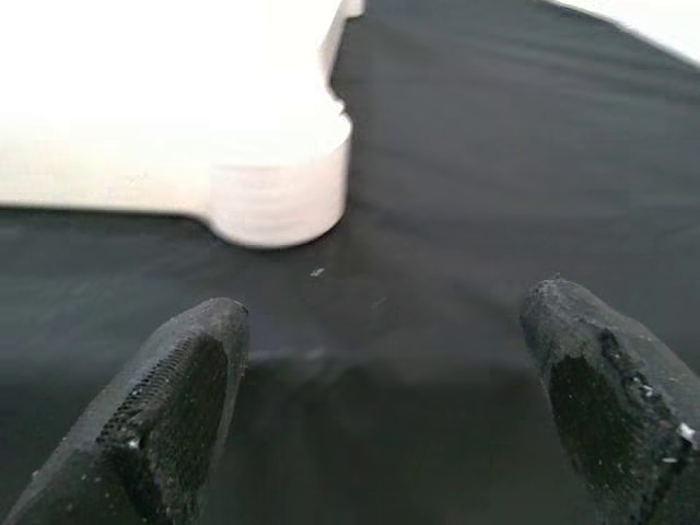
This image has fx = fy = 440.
What distance is the point at (x=540, y=190) from the camera at, in millimetres? Digits only.
239
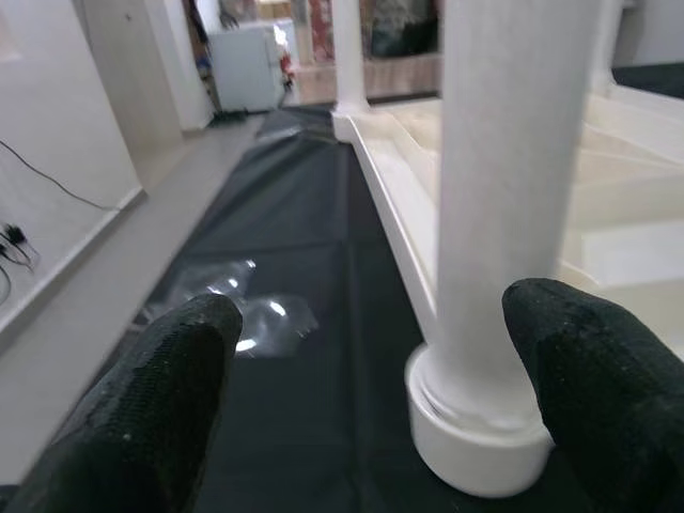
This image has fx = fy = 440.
What distance is the point at (x=653, y=36) from the camera at, in millimetres? Digits only.
941
